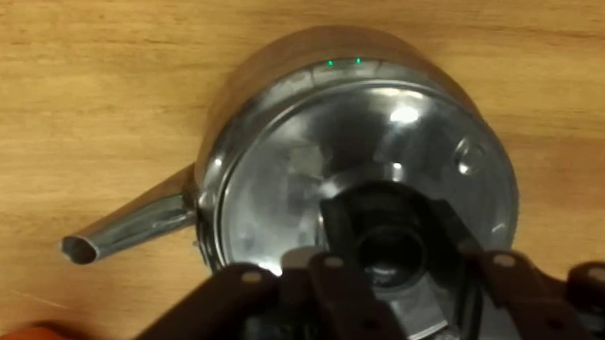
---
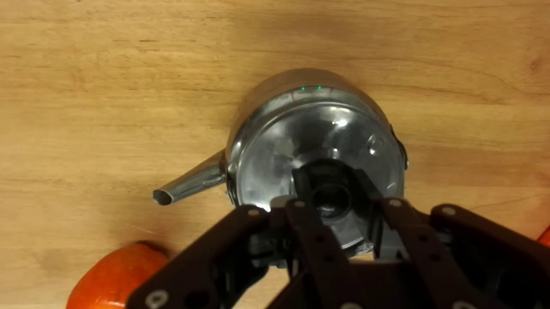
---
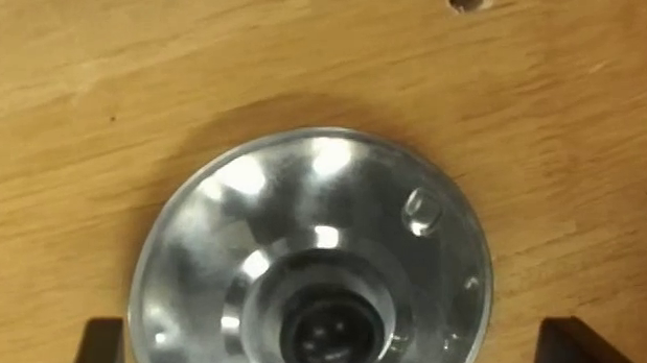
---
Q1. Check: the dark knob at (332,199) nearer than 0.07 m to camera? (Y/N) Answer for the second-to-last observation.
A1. N

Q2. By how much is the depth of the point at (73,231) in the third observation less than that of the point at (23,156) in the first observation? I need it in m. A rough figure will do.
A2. 0.06 m

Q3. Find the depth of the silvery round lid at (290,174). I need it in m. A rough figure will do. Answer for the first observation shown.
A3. 0.16 m

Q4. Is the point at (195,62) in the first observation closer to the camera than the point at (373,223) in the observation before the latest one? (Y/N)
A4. N

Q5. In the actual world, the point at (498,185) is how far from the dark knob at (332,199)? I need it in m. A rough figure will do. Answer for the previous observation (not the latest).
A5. 0.22 m

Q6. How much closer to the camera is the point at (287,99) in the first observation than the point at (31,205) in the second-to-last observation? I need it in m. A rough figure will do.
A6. 0.12 m

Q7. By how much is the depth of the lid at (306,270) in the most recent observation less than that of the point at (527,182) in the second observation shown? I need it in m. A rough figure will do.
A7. 0.10 m

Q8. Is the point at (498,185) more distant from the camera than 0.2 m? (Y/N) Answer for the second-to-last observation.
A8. Y

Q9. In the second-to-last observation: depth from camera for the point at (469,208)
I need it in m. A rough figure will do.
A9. 0.30 m

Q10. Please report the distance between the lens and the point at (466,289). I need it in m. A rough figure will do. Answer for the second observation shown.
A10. 0.07 m

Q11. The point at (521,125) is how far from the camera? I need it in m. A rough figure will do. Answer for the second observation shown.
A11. 0.26 m

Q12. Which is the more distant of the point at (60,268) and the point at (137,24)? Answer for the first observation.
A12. the point at (60,268)

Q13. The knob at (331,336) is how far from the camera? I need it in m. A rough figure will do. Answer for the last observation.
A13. 0.18 m

